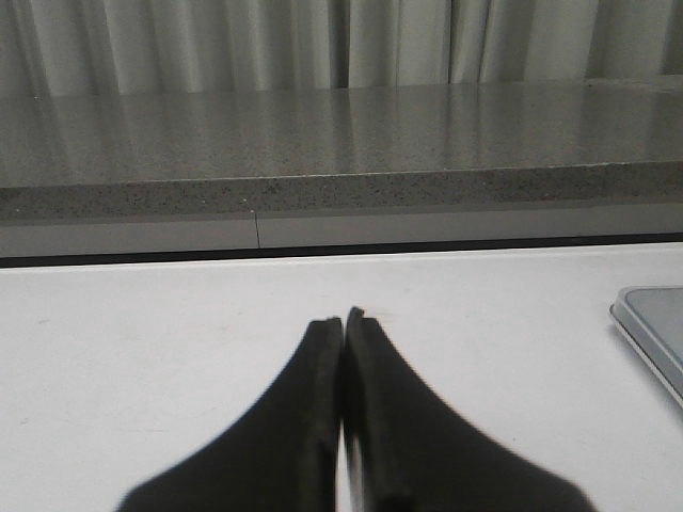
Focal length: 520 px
### So how far away from us is point 270,450 in this picture (cm)? No need to be exact. Write numbers in words.
Seven centimetres

### Determine whether point 222,212 is located at a distance greater than 80 centimetres from the camera.
No

### Point 228,424 closer than point 192,261?
Yes

